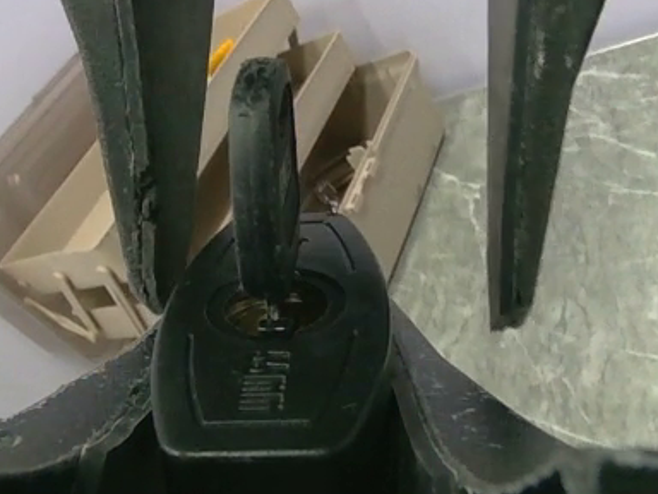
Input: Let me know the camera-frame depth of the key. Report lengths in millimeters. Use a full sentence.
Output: The z-distance from the camera to the key is 87mm.
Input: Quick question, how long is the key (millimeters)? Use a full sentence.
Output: The physical length of the key comes to roughly 31mm.
